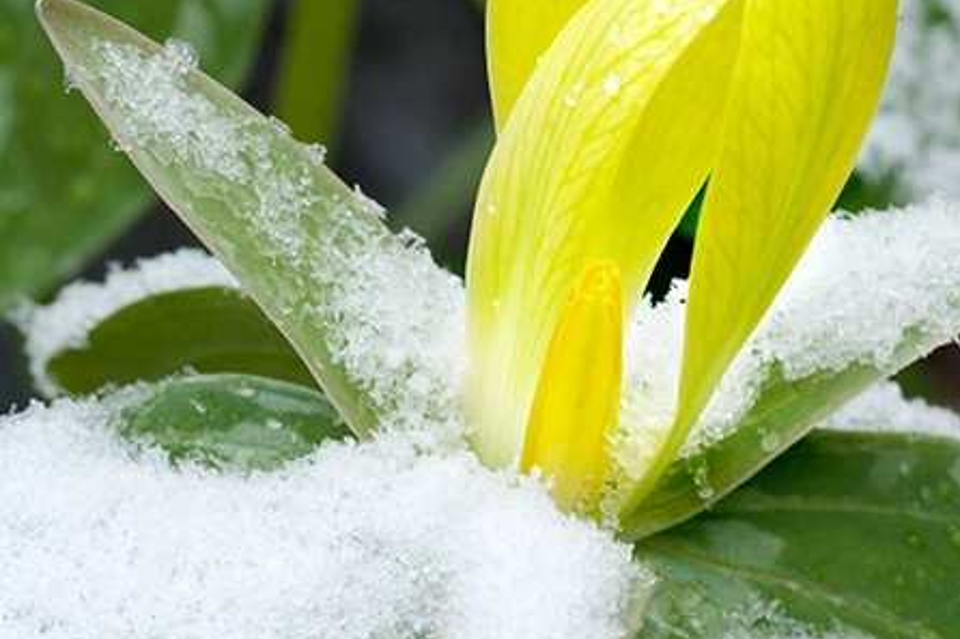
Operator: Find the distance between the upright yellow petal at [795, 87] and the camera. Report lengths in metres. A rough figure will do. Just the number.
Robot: 0.17
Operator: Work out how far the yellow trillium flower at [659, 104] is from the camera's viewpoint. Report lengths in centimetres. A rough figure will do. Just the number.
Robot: 17
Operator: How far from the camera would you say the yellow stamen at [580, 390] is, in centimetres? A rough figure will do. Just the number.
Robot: 18
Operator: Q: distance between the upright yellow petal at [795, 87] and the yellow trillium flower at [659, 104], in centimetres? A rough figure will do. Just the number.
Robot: 1
